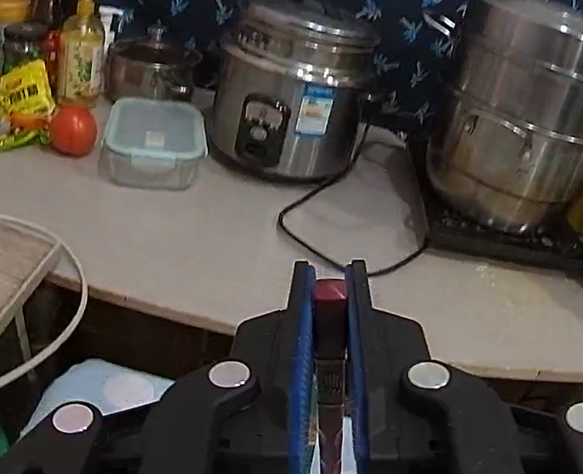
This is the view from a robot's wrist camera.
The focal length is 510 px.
the point at [274, 34] observed depth (m): 0.68
the point at [471, 119] z-depth (m): 0.65
distance camera to the point at [93, 94] (m): 0.84
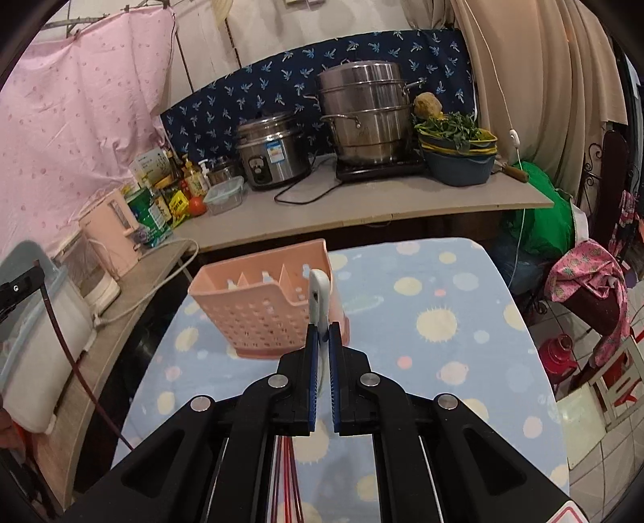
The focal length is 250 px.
the point at [507, 307] observed depth (m): 0.31
the point at [437, 136] z-depth (m): 0.52
distance camera to the point at [220, 342] (m): 0.41
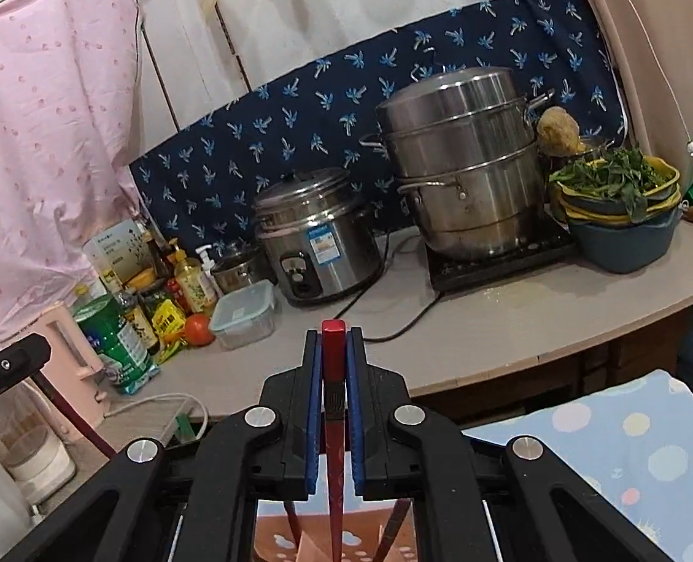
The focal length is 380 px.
the point at [186, 5] observed depth (m): 0.90
the point at [158, 227] z-depth (m): 1.14
distance camera to the point at [216, 144] (m): 0.99
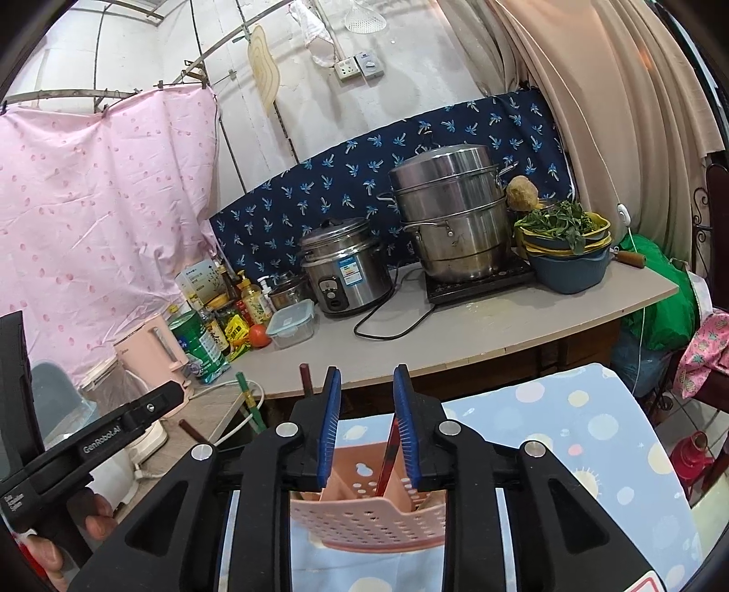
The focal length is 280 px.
the point at [339, 497] observed depth (m): 0.25
the point at [542, 306] z-depth (m): 0.53
distance camera to the point at [449, 92] (m): 0.83
